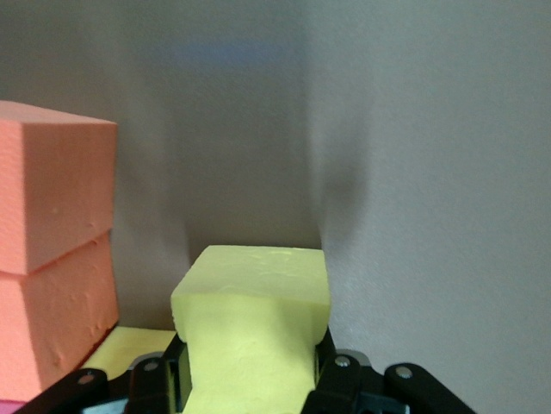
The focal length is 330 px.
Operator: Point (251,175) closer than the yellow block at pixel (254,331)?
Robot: no
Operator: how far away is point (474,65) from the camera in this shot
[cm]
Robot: 15.4 centimeters
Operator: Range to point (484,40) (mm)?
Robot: 152 millimeters
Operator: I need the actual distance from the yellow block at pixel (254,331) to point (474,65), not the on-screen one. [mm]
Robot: 154 millimeters
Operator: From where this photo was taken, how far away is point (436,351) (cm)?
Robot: 19.5 centimeters
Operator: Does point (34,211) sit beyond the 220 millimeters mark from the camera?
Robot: no
